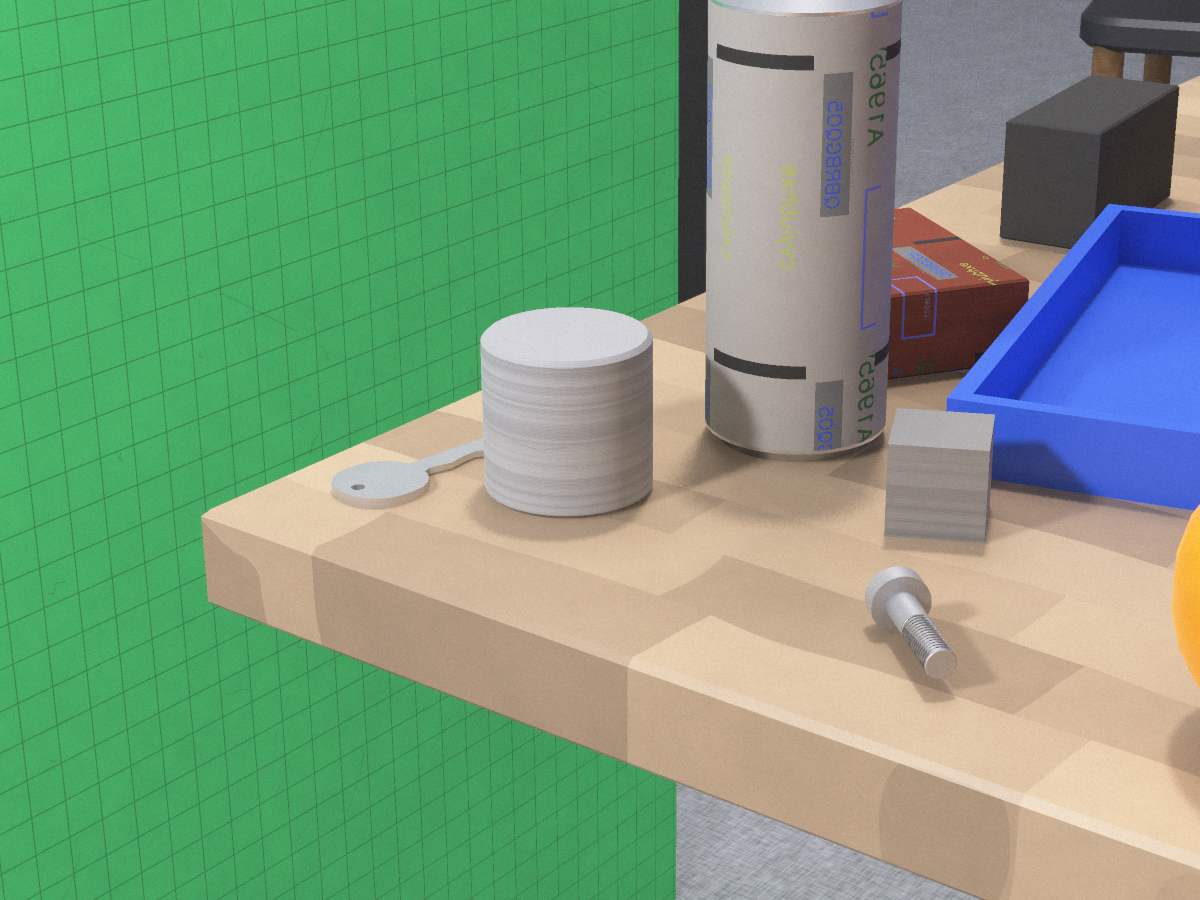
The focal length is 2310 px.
Checking: how far is the box at 1086,157 from my camera right now? A rough figure will do. Answer in a sentence.
The camera's distance to the box at 1086,157 comes out to 83 cm.

Depth estimate for the spot at 201,823, please. A rough figure will do. Answer in a sentence.
The range from the camera to the spot at 201,823 is 118 cm.

In three-dimensional space, how far apart are the spot at 755,373 and the block at 939,475? A rough figure will do. Answer in a sentence.
The distance from the spot at 755,373 to the block at 939,475 is 7 cm.

